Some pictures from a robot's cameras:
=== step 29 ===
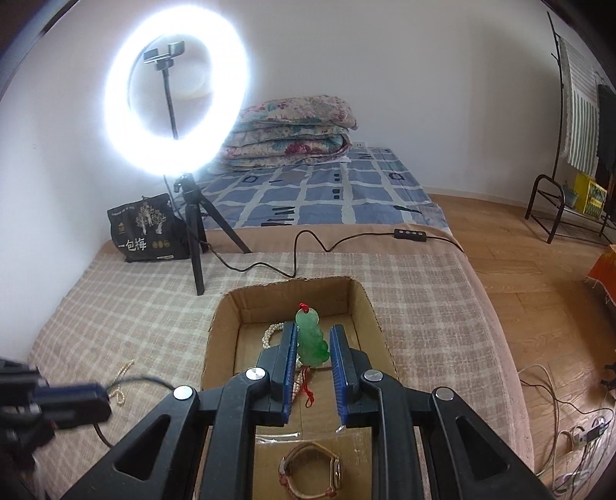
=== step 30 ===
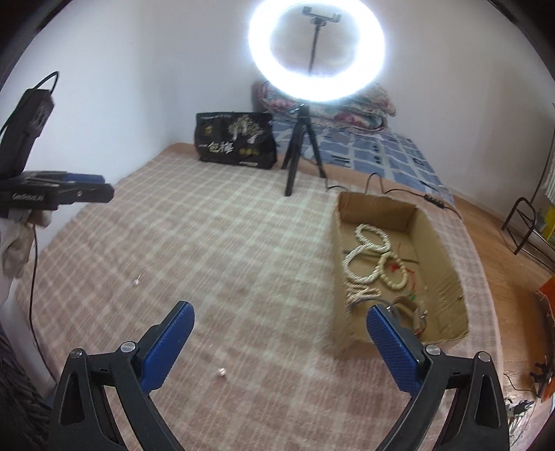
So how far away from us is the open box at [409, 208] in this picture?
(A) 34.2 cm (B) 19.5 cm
(A) 34.2 cm
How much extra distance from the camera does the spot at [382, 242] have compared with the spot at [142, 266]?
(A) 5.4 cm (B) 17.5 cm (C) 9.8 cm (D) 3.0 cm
(A) 5.4 cm
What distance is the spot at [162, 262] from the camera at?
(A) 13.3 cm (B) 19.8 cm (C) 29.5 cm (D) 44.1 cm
(C) 29.5 cm
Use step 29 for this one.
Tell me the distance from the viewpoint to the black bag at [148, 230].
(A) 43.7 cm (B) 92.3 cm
(A) 43.7 cm
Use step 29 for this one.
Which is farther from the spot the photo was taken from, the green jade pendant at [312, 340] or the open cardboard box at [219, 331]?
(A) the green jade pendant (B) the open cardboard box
(B) the open cardboard box
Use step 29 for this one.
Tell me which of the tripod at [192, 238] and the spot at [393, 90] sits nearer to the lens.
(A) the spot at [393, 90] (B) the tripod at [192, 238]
(B) the tripod at [192, 238]
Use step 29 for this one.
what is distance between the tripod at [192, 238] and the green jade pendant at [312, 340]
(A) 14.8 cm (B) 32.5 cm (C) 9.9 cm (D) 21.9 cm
(B) 32.5 cm
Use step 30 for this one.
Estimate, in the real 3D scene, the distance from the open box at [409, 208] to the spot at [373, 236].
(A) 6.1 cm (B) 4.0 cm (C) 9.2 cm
(C) 9.2 cm
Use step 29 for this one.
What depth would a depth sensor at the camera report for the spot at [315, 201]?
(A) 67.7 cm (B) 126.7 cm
(A) 67.7 cm
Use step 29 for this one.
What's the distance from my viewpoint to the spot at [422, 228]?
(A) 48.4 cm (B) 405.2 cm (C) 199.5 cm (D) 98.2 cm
(A) 48.4 cm
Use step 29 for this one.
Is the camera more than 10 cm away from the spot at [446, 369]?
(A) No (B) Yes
(B) Yes
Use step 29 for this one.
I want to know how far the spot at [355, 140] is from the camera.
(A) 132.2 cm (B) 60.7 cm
(A) 132.2 cm
